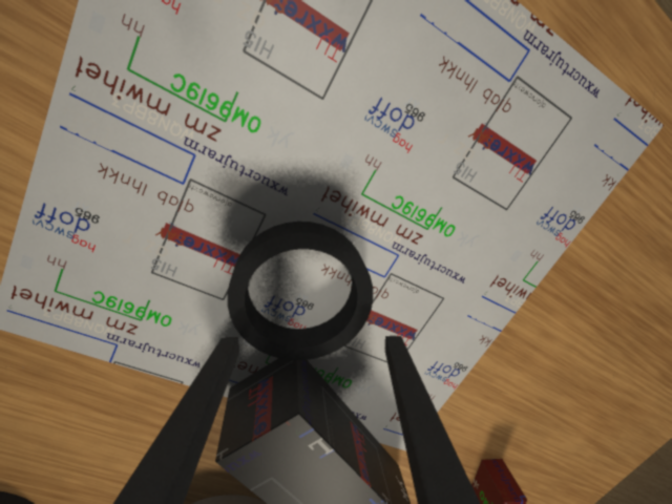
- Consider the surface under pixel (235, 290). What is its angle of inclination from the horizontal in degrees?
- Roughly 0 degrees
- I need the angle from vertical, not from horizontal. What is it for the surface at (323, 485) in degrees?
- Roughly 90 degrees
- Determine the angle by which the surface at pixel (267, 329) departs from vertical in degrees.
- Roughly 0 degrees
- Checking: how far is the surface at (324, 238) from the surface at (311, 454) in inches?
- Roughly 5.6 inches
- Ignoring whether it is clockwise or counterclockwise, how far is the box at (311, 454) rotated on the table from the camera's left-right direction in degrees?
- Roughly 58 degrees
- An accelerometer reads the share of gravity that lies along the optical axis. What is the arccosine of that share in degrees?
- Roughly 24 degrees
